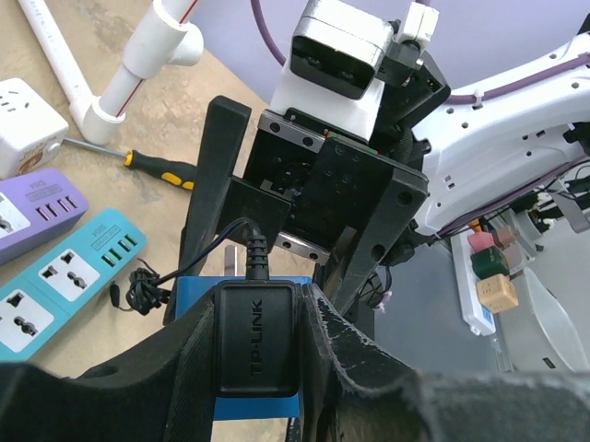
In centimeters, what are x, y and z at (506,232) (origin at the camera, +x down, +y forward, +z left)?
(3.0, 103.9, -55.2)

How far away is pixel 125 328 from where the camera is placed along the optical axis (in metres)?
0.35

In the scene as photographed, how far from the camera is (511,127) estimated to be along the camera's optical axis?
349 millimetres

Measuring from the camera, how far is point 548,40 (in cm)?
62.8

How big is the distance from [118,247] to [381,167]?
0.25 m

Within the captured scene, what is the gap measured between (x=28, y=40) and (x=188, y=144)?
20.5 cm

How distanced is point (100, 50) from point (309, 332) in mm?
524

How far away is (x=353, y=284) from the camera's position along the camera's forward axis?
0.711 ft

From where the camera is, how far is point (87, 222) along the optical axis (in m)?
0.37

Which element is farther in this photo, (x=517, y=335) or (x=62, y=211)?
(x=517, y=335)

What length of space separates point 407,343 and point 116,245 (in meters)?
0.49

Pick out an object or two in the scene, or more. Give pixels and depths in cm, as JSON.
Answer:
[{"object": "adapter plug", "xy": [255, 337], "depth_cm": 12.0}]

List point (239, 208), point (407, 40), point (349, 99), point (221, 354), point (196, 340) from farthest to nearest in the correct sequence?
point (239, 208)
point (349, 99)
point (407, 40)
point (221, 354)
point (196, 340)

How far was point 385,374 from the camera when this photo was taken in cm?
7.8

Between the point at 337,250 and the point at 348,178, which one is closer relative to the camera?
the point at 348,178

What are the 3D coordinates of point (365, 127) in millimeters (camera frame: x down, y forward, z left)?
(-51, 215, -38)

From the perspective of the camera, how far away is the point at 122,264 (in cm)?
34.1

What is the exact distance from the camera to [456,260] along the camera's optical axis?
954mm
